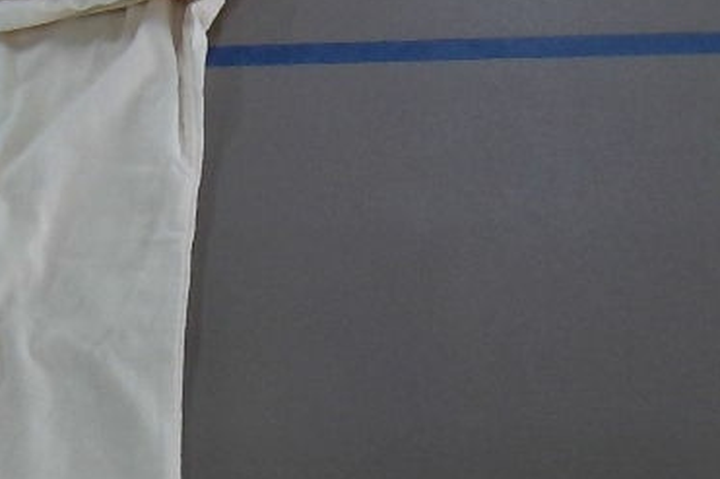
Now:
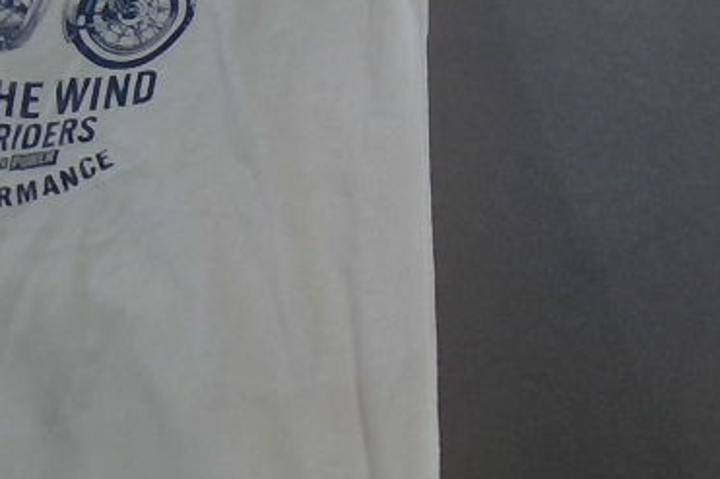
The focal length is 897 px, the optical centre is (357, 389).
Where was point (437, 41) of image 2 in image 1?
[199, 185]
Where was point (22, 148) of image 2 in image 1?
out of view
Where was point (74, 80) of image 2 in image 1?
out of view
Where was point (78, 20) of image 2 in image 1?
out of view
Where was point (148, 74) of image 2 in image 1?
out of view
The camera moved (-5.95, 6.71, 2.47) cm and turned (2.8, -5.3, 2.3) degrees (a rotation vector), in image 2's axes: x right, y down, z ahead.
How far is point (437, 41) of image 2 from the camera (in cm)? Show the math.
In image 1: (199, 185)
Lens distortion: small
Without the rotation = (199, 185) rotated by (-2.8, 5.3, -2.3) degrees = (278, 238)
Disparity in y = 238 - 41 = 197 px
Pixels from centre = 238 - 389 = -151 px
Depth = (focal length · move down - pixels from centre · move ahead) / disparity = (897 · 6.71 - (-151) · 2.47) / 197 = (6018.87 - (-372.97)) / 197 = 6391.84 / 197 = 32.4 cm
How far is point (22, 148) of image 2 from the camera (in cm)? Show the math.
In image 1: out of view, so can't triangulate
Depth ≈ 32.3 cm
